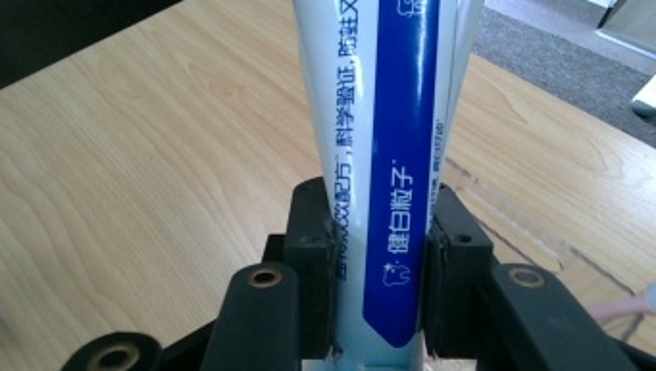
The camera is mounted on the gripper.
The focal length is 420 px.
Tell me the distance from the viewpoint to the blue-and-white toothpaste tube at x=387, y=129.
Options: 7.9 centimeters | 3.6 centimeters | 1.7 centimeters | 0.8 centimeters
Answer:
7.9 centimeters
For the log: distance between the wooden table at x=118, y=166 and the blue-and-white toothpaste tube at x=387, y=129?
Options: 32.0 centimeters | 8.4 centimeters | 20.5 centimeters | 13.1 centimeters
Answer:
32.0 centimeters
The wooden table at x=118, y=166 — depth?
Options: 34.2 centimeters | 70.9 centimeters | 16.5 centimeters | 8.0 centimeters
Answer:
34.2 centimeters
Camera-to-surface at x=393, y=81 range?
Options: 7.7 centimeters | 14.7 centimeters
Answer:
7.7 centimeters
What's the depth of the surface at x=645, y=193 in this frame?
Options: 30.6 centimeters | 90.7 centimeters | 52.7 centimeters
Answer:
30.6 centimeters
